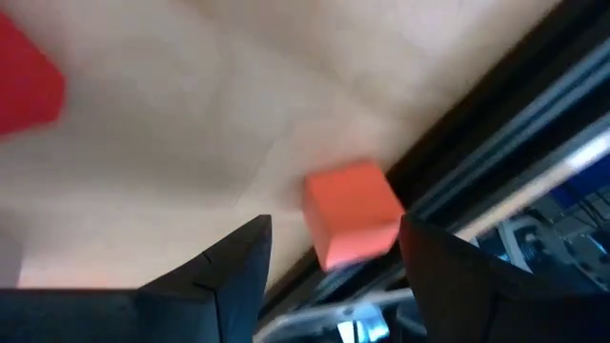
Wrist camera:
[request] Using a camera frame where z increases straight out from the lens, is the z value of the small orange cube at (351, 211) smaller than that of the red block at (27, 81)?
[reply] No
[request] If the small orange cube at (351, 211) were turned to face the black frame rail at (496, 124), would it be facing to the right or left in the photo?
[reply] Right
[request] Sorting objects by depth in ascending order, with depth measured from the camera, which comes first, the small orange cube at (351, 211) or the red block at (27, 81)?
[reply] The red block
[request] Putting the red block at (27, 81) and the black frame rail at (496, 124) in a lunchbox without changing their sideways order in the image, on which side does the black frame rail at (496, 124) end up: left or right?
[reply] Right
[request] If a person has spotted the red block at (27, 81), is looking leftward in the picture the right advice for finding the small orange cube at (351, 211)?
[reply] No
